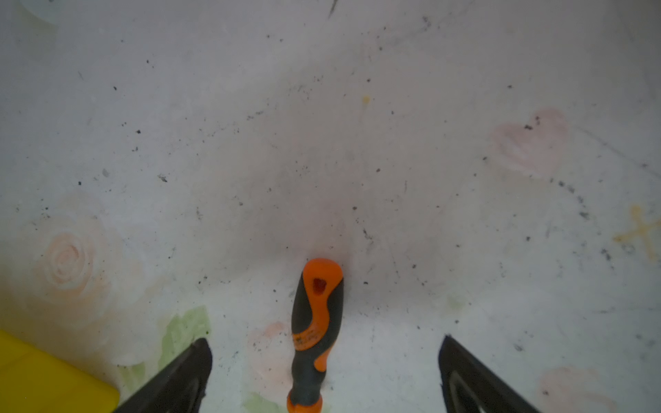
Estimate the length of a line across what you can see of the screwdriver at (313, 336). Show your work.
True span ≈ 2.2 cm
Edge pixels: (291, 333), (336, 339)
Apparent span = √((336 − 291)² + (339 − 333)²) = 45 px
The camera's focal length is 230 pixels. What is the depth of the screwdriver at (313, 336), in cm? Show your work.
Depth = focal length × true span / apparent span = 230 × 2.2 / 45 = 11.2 cm
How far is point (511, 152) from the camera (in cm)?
11.7
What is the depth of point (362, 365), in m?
0.134
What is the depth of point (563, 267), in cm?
11.8
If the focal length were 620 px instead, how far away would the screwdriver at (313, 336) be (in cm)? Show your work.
Depth = focal length × true span / apparent span = 620 × 2.2 / 45 = 30.3 cm
